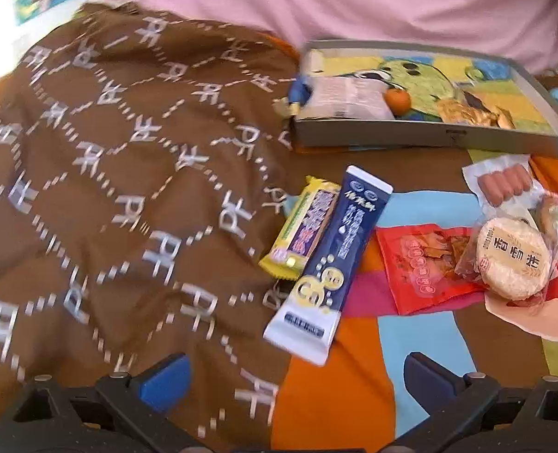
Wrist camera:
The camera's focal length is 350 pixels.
Can you tell me whether the grey tray at <432, 137> or the yellow bar at <303, 227> is closer to the camera? -> yellow bar
closer one? the spot at <292, 75> / the brown patterned cloth at <100, 195> -> brown patterned cloth at <100, 195>
At what distance from the camera does the round rice cracker at <513, 264> appear? (in cm) Roughly is fine. Just the number. -> 23
How far is the red packet at <421, 269> to the round rice cracker at <513, 264>? (in cm) Roughly is fine. Just the number. -> 8
